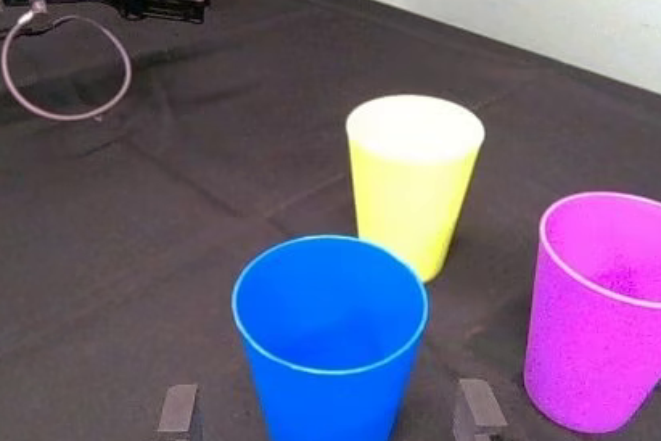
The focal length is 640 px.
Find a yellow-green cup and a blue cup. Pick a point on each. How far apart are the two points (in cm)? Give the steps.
Yellow-green cup: pixel (415, 144), depth ≈ 31.1 cm
Blue cup: pixel (330, 311), depth ≈ 24.9 cm
Offset across the image ≈ 8.5 cm
Depth offset = 31.1 − 24.9 = 6.2 cm
Straight-line distance = √(offset across the image² + depth offset²) = √(8.5² + 6.2²) = 10.5 cm
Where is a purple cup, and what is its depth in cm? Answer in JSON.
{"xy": [632, 272], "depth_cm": 25.9}
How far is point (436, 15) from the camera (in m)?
0.99
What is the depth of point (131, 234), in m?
0.37
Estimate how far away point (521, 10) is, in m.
0.86
